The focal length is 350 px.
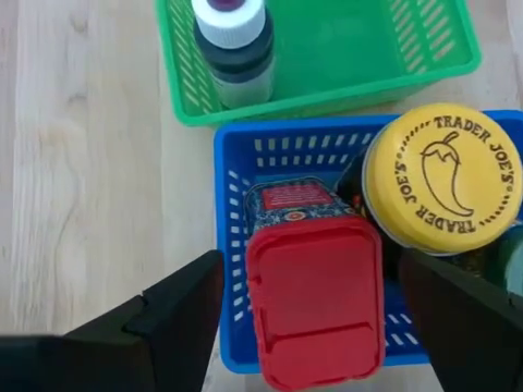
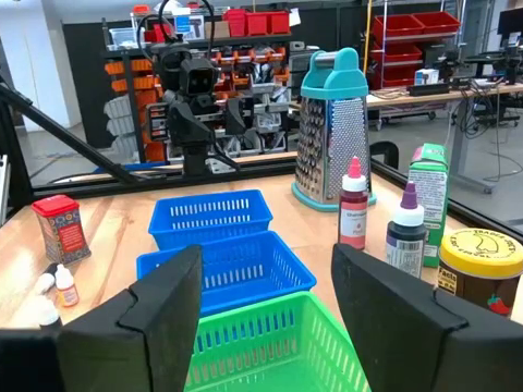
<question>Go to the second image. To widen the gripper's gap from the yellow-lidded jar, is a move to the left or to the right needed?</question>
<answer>Left</answer>
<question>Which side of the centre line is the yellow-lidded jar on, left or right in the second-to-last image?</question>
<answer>Right</answer>
